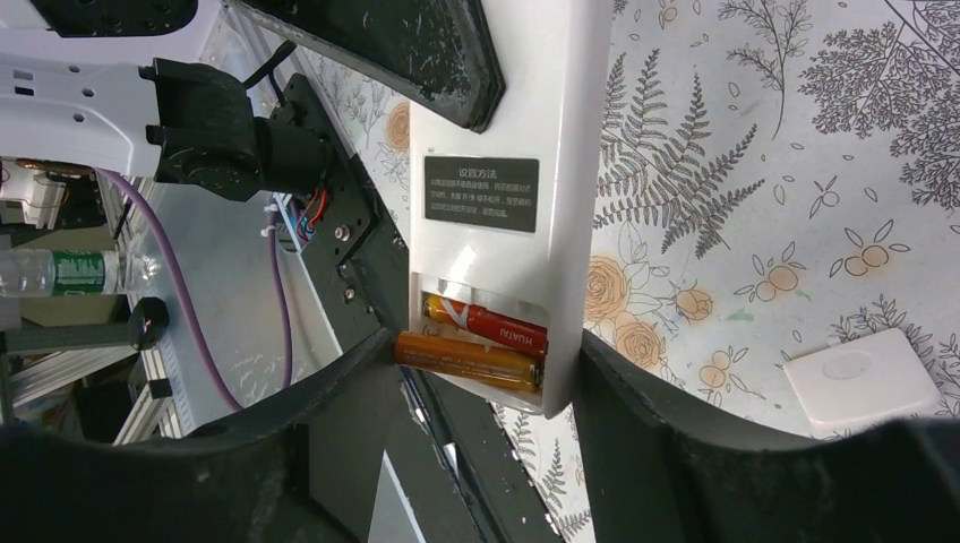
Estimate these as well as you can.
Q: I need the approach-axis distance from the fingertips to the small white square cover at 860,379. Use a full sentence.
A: The approach depth from the fingertips to the small white square cover at 860,379 is about 2.1 cm.
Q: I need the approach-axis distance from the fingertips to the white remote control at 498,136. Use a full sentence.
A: The approach depth from the fingertips to the white remote control at 498,136 is about 1.8 cm.
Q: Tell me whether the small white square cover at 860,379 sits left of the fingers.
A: No.
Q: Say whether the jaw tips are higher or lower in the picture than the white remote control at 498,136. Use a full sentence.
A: The jaw tips are lower in the picture.
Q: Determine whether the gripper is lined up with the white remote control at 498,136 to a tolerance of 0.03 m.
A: No.
